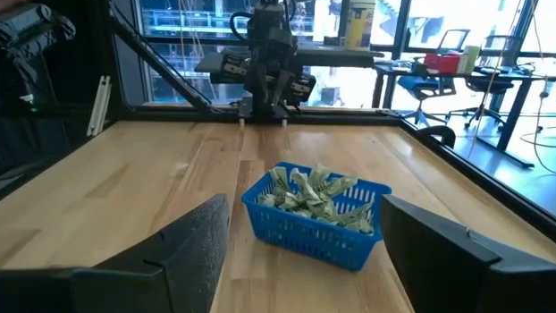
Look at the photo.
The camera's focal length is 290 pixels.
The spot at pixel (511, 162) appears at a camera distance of 244.7 cm.
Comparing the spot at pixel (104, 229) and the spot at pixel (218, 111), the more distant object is the spot at pixel (218, 111).
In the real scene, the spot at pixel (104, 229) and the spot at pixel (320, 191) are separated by 25.9 cm, point to point.
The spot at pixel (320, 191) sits 35.6 cm from the camera.
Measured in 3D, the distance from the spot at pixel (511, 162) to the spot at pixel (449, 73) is 97.4 cm.
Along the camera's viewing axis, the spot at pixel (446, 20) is 280.3 cm out.
